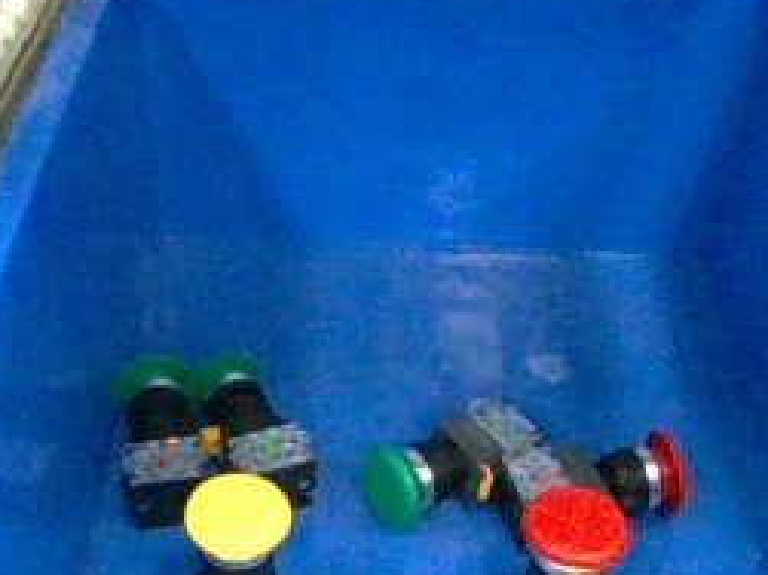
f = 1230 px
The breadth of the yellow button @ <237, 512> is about 36 millimetres.
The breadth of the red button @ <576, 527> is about 39 millimetres.
